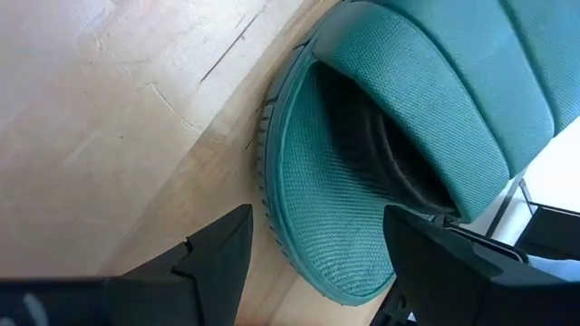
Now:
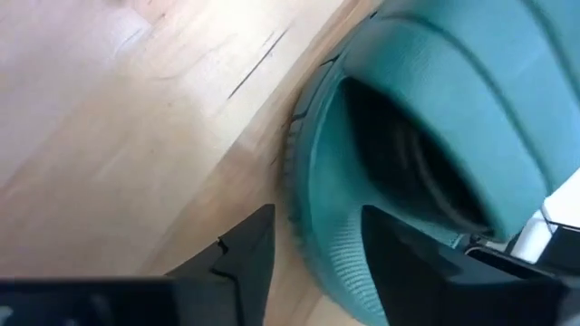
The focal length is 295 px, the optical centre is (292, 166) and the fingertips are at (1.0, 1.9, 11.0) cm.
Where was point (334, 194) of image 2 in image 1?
[306, 175]
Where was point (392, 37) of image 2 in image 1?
[360, 21]
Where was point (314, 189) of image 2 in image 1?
[286, 174]
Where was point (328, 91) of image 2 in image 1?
[298, 76]
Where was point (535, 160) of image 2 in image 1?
[498, 146]
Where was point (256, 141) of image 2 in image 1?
[229, 125]
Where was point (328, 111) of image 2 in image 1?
[298, 96]
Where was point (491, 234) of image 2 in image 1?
[458, 215]
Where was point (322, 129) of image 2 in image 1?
[291, 113]
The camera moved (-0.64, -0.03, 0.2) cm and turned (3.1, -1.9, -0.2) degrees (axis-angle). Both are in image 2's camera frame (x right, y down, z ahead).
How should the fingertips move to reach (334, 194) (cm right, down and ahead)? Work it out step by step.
In image 1: (306, 175)
Lens distortion: small
Corrected for the turn = (306, 175) rotated by (-3.1, 1.9, 0.2) degrees = (316, 191)
Shift in x = 316 - 334 = -18 px
Pixels from centre = 316 - 292 = 24 px
Depth = (focal length × move right - pixels from centre × move ahead) / shift = (295 × (-0.64) - 24 × 0.2) / (-18) = (-188.8 - 4.8) / (-18) = -193.6 / (-18) = 10.8 cm
Right of the camera = (x - centre x) × depth / focal length = (334 - 292) × 10.8 / 295 = 1.5 cm
Down from the camera = (y - centre y) × depth / focal length = (194 - 166) × 10.8 / 295 = 1.0 cm
Offset = (right, down, depth) - fingertips = (1.5, 1.0, 10.8) - (1.0, 1.9, 11.0) = (0.5, -0.9, -0.2) cm
If I closed now, would that point be between the fingertips? yes
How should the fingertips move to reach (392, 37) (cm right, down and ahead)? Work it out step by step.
In image 1: (360, 21)
Lens distortion: small
Corrected for the turn = (360, 21) rotated by (-3.1, 1.9, 0.2) degrees = (369, 39)
Shift in x = 369 - 392 = -23 px
Pixels from centre = 369 - 292 = 77 px
Depth = (focal length × move right - pixels from centre × move ahead) / shift = (295 × (-0.64) - 77 × 0.2) / (-23) = (-188.8 - 15.4) / (-23) = -204.2 / (-23) = 8.9 cm
Right of the camera = (x - centre x) × depth / focal length = (392 - 292) × 8.9 / 295 = 3.0 cm
Down from the camera = (y - centre y) × depth / focal length = (37 - 166) × 8.9 / 295 = -3.9 cm
Offset = (right, down, depth) - fingertips = (3.0, -3.9, 8.9) - (1.0, 1.9, 11.0) = (2.0, -5.8, -2.1) cm
If I closed now, would that point be between the fingertips? no
